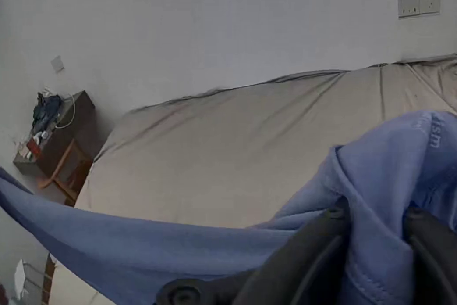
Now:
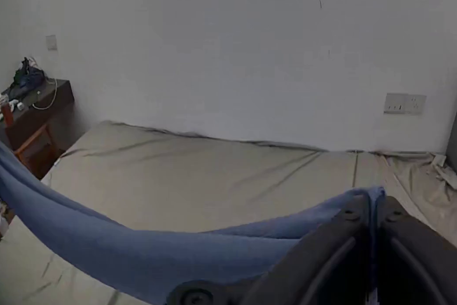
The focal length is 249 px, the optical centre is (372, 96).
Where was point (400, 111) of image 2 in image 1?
[416, 14]
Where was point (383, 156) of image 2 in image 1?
[408, 64]
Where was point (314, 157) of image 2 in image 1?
[336, 80]
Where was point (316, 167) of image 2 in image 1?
[340, 88]
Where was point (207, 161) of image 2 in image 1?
[230, 111]
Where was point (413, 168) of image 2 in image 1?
[440, 71]
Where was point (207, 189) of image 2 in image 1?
[235, 136]
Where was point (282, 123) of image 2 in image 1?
[297, 53]
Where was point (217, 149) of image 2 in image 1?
[238, 97]
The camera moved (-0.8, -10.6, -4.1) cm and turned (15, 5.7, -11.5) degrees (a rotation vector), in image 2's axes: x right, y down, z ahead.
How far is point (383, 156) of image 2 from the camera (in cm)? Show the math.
Match in image 1: (408, 64)
Lens distortion: small
Without the rotation = (408, 64) rotated by (-15, -5.7, 11.5) degrees = (382, 134)
Parallax in y = 134 − 156 = -22 px
Pixels from centre = 134 − 96 = 38 px
Depth = (focal length × move down − pixels from centre × move ahead) / parallax = (249 × (-10.6) − 38 × (-4.1)) / (-22) = (-2639.4 − (-155.8)) / (-22) = -2483.6 / (-22) = 112.9 cm
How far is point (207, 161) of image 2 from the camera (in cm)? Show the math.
Match in image 1: (230, 111)
Lens distortion: too large to triangulate
Depth by eye ≈ 87.9 cm
